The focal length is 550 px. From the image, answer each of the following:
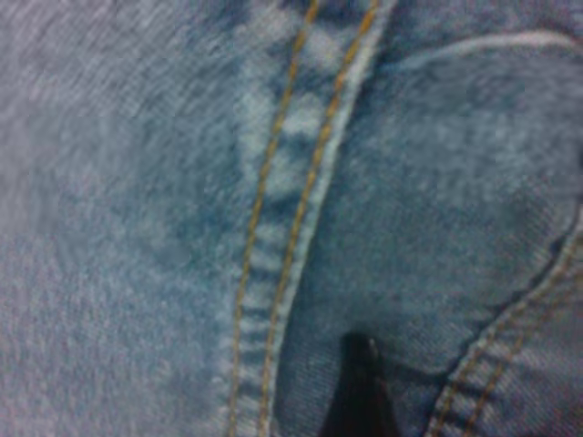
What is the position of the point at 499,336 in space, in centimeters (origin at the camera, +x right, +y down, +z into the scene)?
(4.1, 2.2, 10.9)

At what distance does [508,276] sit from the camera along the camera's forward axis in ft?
0.348

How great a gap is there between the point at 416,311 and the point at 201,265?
4.4 cm

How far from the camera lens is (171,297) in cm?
11.5

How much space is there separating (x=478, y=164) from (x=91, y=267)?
0.258ft

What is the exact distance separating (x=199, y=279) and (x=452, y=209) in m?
0.051

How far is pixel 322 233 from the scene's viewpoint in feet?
0.356

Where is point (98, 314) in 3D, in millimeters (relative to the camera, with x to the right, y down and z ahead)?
(-39, 19, 117)

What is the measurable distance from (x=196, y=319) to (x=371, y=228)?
0.041m

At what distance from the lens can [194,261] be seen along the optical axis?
0.113 metres

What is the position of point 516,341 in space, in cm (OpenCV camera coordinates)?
(4.5, 2.3, 10.9)

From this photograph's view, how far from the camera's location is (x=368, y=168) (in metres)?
0.105

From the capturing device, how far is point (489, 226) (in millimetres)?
104

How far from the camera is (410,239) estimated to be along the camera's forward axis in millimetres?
106

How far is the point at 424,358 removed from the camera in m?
0.111

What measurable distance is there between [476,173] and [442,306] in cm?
2.7

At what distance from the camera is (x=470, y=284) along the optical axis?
0.107 m
